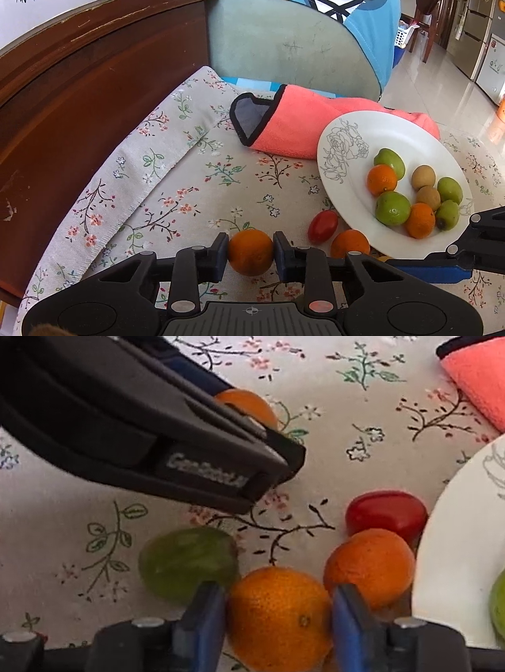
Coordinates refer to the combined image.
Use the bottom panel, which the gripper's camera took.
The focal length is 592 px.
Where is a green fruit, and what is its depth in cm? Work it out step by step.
Location: (189, 562)
Edges: (141, 577), (238, 550)
Span in pixels = sqrt((238 - 141)^2 + (577 - 550)^2) = 101 px
Physical span: about 3.5 cm
Distance from the camera = focal length * physical span / span in pixels = 592 * 3.5 / 101 = 20.5 cm
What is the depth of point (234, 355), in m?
0.31
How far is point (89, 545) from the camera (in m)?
0.22
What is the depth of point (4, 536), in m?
0.22
